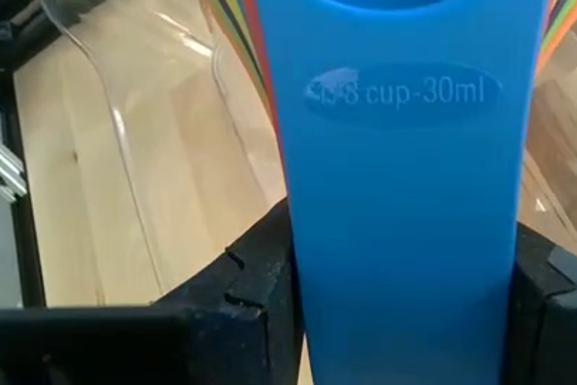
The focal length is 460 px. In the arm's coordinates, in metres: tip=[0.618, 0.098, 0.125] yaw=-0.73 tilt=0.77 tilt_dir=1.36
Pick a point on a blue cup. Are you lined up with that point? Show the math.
Blue cup: at (404, 145)
Where the gripper would land if it went straight down: (380, 211)
Gap right in the picture ≈ 0.019 m
Gap up in the picture ≈ 0.004 m
Picture right, in the arm's axes = (cos(yaw), sin(yaw)) = (cos(-0.73), sin(-0.73)) = (0.745, -0.667)
Picture up, in the arm's axes = (-sin(yaw), cos(yaw)) = (0.667, 0.745)
Move = gap right × picture right + gap up × picture up = 0.019 × (0.745, -0.667) + 0.004 × (0.667, 0.745) = (0.017, -0.010) m
New position = tip + move = (0.618, 0.098) + (0.017, -0.010) = (0.635, 0.088) m
Length of the move = √(0.017² + (-0.010)²) = 0.01972 m
Lined up (within 0.02 m)? 0.01972 < 0.02, so yes
